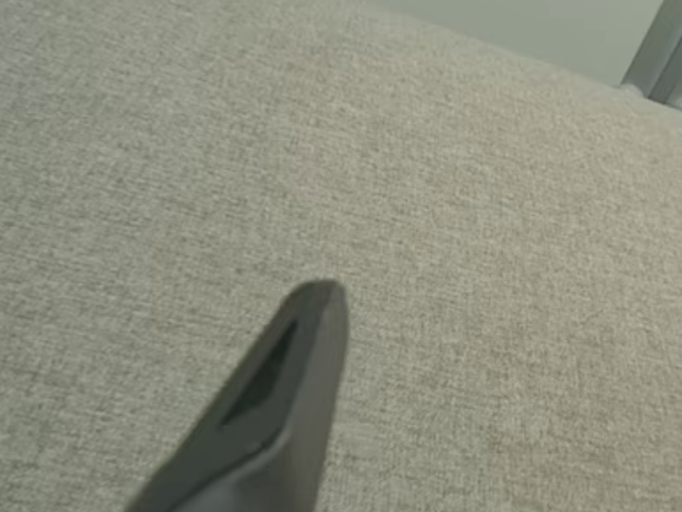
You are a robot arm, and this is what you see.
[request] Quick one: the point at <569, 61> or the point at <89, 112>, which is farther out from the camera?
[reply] The point at <569, 61>.
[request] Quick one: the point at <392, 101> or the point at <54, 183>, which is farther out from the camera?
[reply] The point at <392, 101>.
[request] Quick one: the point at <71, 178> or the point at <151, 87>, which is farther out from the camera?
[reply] The point at <151, 87>.
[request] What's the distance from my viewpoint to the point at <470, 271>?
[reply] 251 mm.
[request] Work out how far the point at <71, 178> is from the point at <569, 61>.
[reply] 525 mm.
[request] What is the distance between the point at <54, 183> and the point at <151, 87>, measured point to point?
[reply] 57 mm.
